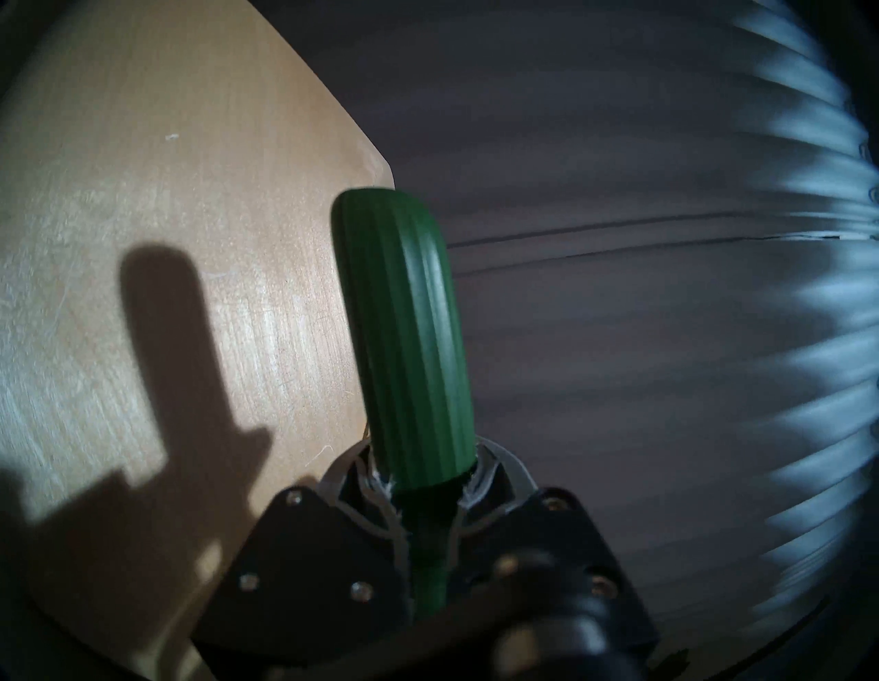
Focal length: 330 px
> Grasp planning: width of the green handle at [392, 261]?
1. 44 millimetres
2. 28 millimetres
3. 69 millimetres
2
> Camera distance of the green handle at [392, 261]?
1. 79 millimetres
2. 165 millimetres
1
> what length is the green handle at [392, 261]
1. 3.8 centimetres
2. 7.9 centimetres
2
